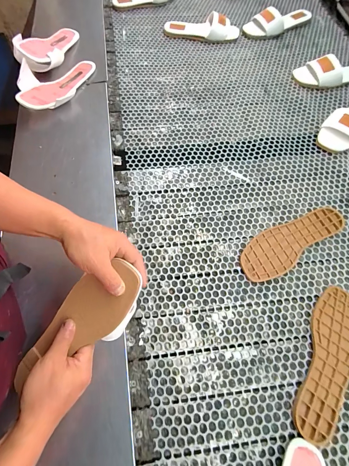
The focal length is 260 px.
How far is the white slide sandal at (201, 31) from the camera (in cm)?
87.4
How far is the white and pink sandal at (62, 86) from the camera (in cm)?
69.5
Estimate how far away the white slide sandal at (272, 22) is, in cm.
90.2
